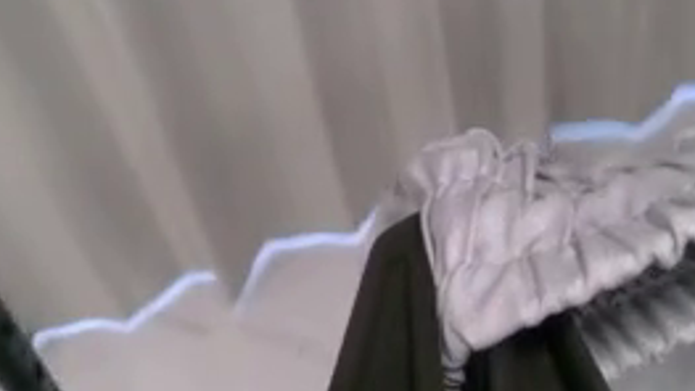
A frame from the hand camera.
camera range to the surface at <43, 178> - 1.2 m
direct distance the surface at <590, 30>–the surface at <154, 64> - 0.7 m
dist the surface at <43, 178> to the surface at <392, 40> - 0.5 m
the surface at <590, 30> camera distance - 1.4 m
the surface at <270, 130> distance to camera - 1.3 m
the surface at <392, 40> depth from viewpoint - 1.3 m
